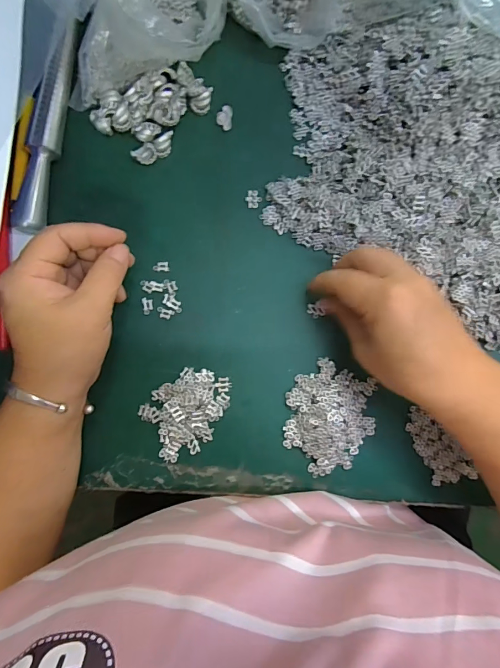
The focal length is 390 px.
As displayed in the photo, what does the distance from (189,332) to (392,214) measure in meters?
0.182

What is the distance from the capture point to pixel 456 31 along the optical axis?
286mm

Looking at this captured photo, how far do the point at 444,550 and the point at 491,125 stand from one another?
297 mm

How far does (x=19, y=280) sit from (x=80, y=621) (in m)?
0.172

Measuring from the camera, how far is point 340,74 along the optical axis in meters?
0.311

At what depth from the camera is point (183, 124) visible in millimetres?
306

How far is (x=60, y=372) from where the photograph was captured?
23.1cm

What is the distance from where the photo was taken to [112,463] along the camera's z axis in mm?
289

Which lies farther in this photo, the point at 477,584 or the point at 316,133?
the point at 316,133

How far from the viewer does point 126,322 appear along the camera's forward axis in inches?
11.65

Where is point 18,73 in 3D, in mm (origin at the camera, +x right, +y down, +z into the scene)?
(-128, -144, 214)

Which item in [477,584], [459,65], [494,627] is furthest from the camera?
[459,65]

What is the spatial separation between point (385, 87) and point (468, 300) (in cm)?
17.9

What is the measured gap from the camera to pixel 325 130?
1.039 feet

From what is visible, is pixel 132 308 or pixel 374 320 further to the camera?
pixel 132 308

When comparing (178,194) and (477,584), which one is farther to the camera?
(178,194)

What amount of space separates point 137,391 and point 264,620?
172 mm

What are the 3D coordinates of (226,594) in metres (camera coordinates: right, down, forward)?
(-0.011, 0.120, 0.179)

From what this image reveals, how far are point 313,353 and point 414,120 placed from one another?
7.68 inches

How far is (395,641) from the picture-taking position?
17.0 cm

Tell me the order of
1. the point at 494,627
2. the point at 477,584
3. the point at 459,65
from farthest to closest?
the point at 459,65 > the point at 477,584 > the point at 494,627

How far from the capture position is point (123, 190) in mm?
302

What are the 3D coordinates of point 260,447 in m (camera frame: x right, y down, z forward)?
(0.008, 0.088, 0.300)
